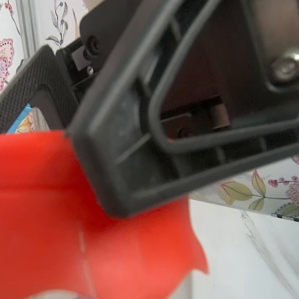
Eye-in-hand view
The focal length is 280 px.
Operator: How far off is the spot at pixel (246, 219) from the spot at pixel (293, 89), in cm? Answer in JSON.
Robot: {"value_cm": 60.9}
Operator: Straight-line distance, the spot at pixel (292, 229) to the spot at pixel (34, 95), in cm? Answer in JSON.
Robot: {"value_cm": 62.4}
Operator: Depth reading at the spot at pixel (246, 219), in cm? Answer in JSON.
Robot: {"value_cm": 64.4}
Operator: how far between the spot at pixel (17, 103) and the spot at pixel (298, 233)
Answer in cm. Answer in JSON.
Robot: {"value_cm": 62.7}
